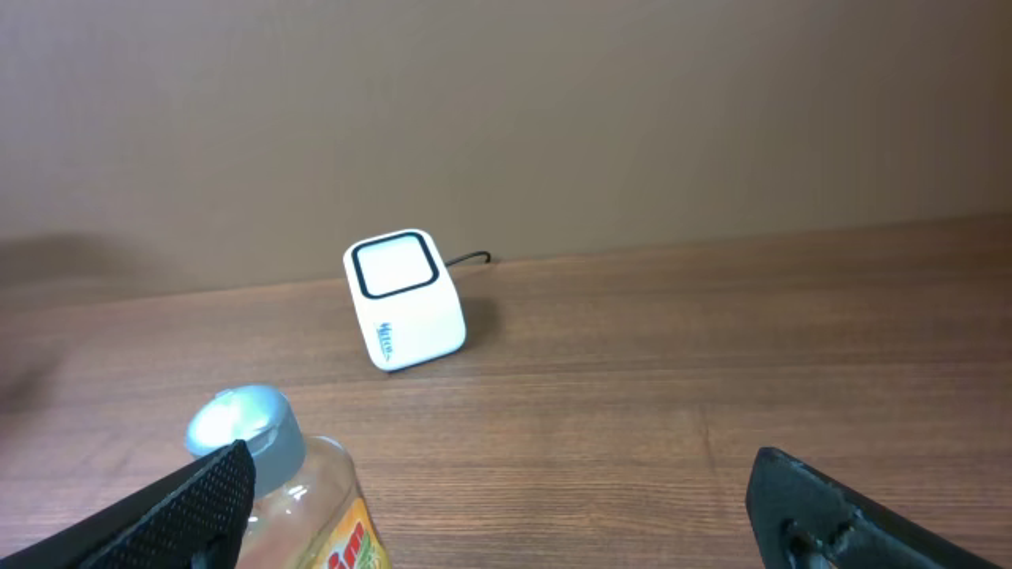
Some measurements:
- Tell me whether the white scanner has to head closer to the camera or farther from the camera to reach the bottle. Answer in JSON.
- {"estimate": "closer"}
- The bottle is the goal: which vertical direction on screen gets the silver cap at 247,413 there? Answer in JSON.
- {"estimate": "down"}
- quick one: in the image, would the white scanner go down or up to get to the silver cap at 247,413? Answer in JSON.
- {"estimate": "down"}
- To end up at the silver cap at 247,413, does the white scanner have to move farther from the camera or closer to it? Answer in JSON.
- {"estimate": "closer"}
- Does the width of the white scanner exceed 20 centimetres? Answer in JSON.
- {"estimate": false}
